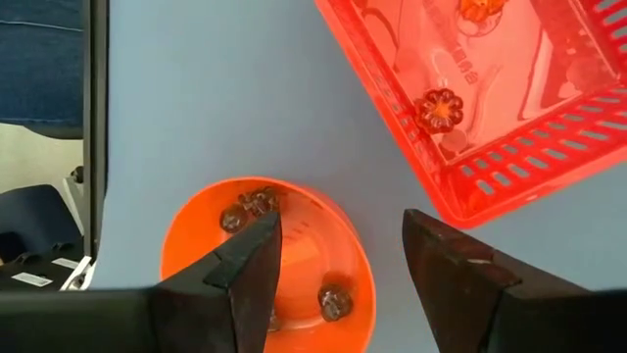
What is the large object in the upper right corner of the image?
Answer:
A red plastic basket with slotted sides.
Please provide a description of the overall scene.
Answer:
Two dark gripper fingers extend from the bottom of the view over a grey-blue surface. An orange bowl holding several small dark objects lies partly behind the left finger, while a red slotted basket at the upper right contains a small flower-shaped item and an orange one. At the left, beyond the edge of the surface, dark blue fabric and some dark equipment are visible.
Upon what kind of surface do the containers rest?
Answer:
A plain grey-blue tabletop.
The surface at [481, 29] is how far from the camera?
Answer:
158 mm
